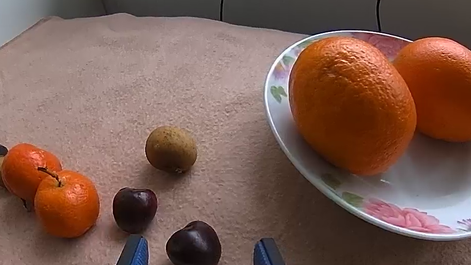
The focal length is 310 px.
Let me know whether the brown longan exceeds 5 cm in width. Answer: No
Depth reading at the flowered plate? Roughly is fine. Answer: Estimated at 13 cm.
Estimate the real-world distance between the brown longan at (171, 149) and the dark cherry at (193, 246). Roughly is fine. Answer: I'd say 6 cm.
